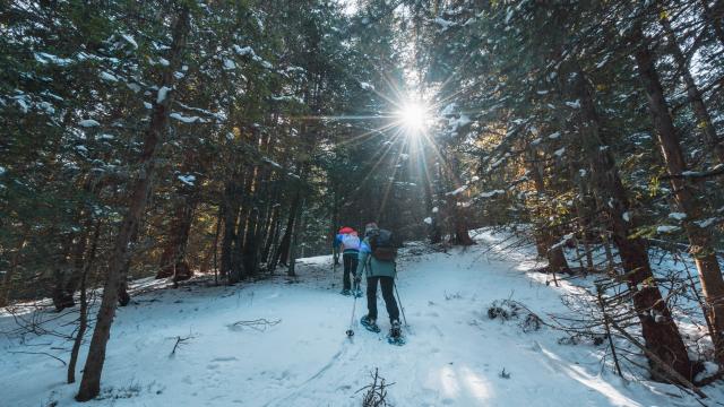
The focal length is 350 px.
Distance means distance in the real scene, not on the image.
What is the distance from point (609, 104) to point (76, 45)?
31.8 ft

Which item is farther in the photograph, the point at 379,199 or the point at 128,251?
the point at 379,199

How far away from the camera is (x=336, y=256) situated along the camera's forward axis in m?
16.4

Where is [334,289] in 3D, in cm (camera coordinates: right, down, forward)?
(-98, 306, 1234)

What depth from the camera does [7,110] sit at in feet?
20.6

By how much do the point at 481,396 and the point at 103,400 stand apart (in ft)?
17.2

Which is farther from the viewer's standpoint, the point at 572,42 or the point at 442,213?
the point at 442,213

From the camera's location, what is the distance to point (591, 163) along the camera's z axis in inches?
215

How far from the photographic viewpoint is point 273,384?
17.2ft

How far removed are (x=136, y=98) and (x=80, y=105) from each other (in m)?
1.99

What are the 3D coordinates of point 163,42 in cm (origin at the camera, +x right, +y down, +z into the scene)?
(-346, -281, 609)

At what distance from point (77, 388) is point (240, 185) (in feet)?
27.1

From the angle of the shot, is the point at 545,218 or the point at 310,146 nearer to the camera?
the point at 545,218

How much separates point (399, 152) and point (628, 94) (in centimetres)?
1043

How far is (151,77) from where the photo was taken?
7.80m

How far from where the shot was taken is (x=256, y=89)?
24.1 ft

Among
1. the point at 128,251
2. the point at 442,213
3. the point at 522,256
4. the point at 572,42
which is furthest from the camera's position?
the point at 522,256

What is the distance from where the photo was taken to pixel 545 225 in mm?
6023

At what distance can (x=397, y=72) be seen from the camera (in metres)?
17.0

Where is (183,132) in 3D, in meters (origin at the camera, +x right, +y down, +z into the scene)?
(-3.74, -1.48, 7.32)

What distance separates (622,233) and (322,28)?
12.6 metres

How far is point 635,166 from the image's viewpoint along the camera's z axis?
6.15m

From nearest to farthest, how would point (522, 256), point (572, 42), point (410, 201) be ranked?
1. point (572, 42)
2. point (522, 256)
3. point (410, 201)
